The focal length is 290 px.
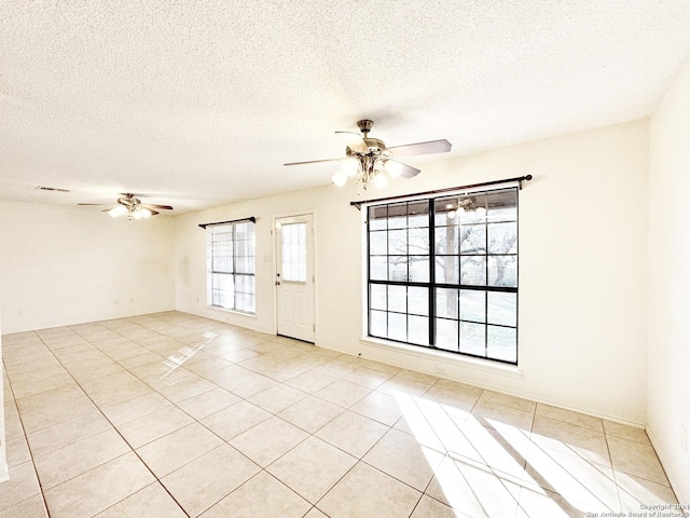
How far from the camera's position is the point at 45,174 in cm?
355

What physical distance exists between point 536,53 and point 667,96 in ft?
3.78

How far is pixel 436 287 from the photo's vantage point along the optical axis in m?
3.46

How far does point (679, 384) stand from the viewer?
5.62 feet

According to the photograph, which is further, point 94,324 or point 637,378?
point 94,324

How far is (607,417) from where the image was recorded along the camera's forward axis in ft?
8.07

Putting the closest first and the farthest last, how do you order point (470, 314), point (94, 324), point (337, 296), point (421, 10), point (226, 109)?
point (421, 10) < point (226, 109) < point (470, 314) < point (337, 296) < point (94, 324)

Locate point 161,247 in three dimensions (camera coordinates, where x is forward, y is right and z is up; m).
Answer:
(7.27, -4.58, 0.28)

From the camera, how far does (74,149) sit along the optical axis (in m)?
2.79

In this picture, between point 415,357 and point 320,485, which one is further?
point 415,357

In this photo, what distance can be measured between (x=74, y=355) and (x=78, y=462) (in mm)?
2933

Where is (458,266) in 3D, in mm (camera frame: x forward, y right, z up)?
(3320, 1295, -80)

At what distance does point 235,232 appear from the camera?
6188mm

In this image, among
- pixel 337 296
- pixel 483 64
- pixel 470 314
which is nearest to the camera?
pixel 483 64

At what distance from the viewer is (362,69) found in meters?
1.65

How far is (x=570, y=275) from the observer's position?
2.59 meters

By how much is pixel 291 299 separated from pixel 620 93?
14.5 feet

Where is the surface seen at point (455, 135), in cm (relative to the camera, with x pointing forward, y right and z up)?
(261, 99, 110)

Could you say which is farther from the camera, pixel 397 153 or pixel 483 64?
pixel 397 153

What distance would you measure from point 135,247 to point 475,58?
25.4 ft

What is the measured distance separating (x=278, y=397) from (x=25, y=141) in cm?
325

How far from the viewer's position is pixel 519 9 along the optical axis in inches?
49.6

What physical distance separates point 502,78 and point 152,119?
2.47m
